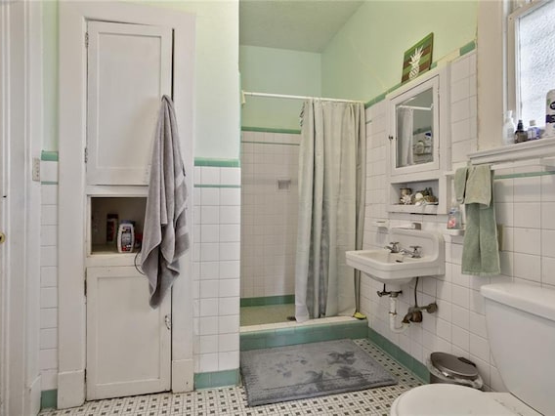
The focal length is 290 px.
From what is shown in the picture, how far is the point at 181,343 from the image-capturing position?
1.60m

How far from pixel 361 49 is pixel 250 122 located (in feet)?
3.80

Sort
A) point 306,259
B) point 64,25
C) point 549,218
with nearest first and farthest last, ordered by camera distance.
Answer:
point 549,218 < point 64,25 < point 306,259

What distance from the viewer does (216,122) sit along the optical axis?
1.68 metres

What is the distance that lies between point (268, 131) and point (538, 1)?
1994 mm

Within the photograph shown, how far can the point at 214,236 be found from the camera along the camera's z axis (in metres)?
1.66

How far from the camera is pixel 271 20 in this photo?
2593 mm

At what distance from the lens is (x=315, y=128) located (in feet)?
7.53

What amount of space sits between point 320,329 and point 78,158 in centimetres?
190

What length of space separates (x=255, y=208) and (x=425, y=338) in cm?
173

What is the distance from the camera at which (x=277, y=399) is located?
1557mm

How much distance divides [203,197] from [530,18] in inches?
68.2

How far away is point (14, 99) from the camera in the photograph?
133 cm

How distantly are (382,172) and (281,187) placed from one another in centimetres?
106

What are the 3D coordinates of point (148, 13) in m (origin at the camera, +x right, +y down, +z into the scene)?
(-0.69, -1.04, 1.54)

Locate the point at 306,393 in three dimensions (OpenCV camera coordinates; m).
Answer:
(0.16, 1.01, 1.61)

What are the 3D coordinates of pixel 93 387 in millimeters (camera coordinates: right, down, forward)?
(-979, 950, 1517)

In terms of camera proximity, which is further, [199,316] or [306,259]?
[306,259]

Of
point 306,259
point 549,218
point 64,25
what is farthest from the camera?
point 306,259

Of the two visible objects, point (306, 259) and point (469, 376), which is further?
point (306, 259)

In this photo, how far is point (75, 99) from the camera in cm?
147

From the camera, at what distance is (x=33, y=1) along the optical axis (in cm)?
139

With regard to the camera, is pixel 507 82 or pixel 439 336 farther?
pixel 439 336
